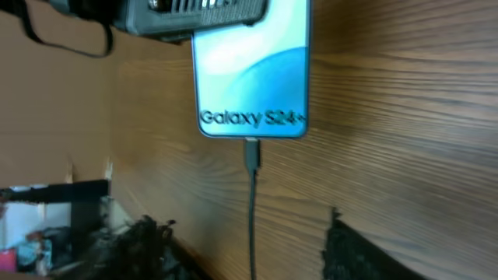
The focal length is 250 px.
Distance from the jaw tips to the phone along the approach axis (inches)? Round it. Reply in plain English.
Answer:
The phone is 4 in ahead.
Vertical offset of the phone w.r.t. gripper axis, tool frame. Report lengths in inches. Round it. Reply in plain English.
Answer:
That's 2 in up, gripper frame.
